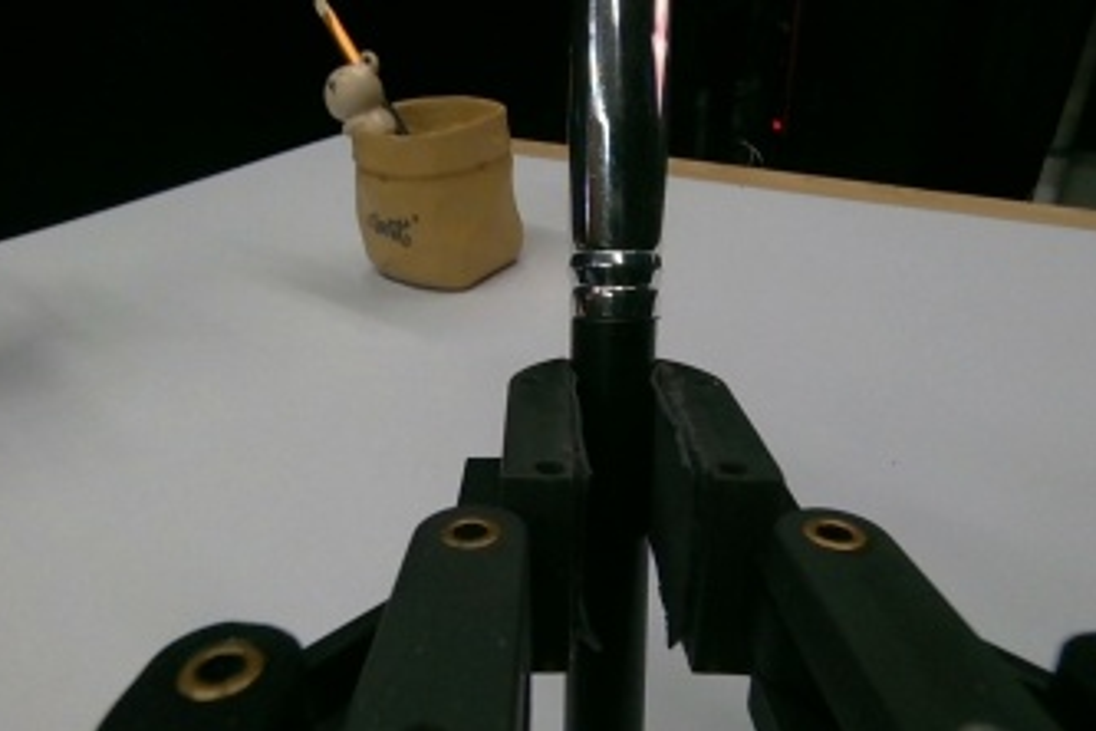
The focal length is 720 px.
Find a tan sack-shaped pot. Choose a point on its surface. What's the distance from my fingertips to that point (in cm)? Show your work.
Where the fingertips would meet: pixel (604, 436), depth ~ 11.2 cm
Tan sack-shaped pot: pixel (436, 199), depth ~ 32.7 cm
Ahead = object depth - fingertip depth = 32.7 - 11.2 = 21.5 cm
Right of the fingertips ~ -6.0 cm
Down from the fingertips ~ -9.6 cm
Straight-line distance = sqrt(ahead**2 + right**2 + down**2) = sqrt(21.5**2 + (-6.0)**2 + (-9.6)**2) = 24.3 cm
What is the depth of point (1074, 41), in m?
1.330
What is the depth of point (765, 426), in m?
0.241
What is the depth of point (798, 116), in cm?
186.6
